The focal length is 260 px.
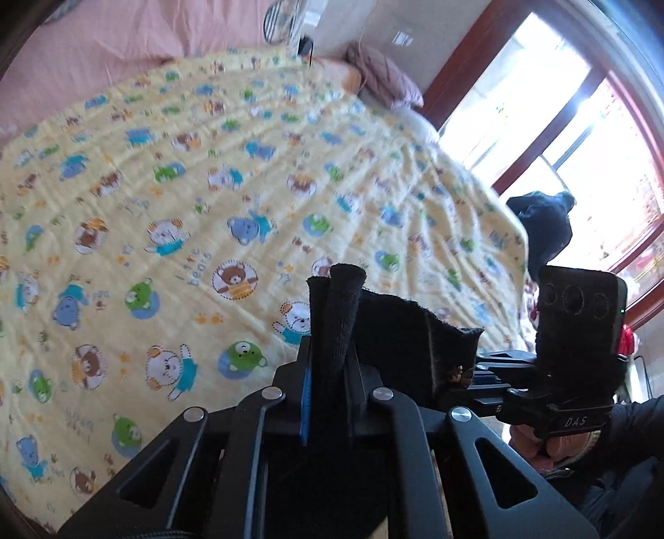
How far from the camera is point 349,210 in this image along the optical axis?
24.8cm

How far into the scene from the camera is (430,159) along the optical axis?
40.6 cm

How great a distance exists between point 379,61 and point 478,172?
115.9 cm

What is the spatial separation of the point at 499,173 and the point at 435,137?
0.715m

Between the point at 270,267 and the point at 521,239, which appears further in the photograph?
the point at 521,239

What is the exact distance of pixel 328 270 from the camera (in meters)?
0.200

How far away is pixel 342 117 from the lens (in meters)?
0.368

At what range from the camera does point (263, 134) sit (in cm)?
25.2

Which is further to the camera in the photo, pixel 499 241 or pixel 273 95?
pixel 499 241

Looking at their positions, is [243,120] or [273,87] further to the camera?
[273,87]

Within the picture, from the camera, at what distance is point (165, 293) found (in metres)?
0.142

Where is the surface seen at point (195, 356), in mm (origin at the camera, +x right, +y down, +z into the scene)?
(-77, 45, 132)

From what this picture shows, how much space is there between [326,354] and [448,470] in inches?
2.60

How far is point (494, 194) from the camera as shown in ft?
1.386

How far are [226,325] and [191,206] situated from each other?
0.100 m

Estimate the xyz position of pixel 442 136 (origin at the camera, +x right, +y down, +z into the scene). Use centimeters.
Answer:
(85.1, -105.1, 153.5)

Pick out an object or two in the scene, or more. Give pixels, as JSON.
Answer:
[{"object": "dark pants", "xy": [390, 328]}, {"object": "bright window", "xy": [549, 113]}]

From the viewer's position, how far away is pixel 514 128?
1.230m
